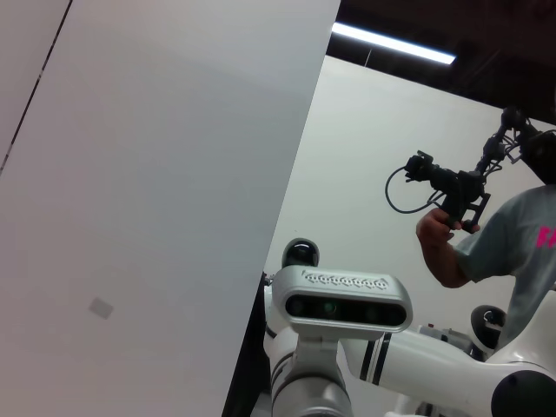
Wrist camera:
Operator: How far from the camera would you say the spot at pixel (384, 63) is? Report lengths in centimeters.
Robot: 468.7 centimeters
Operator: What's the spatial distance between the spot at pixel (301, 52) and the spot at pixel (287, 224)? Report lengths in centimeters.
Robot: 243.3 centimeters
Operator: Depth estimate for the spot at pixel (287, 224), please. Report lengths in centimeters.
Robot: 325.5 centimeters
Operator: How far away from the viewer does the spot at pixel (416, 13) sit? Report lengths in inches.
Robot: 160.4 inches
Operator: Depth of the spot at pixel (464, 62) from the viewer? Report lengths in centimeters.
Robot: 445.3 centimeters
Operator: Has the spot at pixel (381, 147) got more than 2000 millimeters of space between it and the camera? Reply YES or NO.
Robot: YES
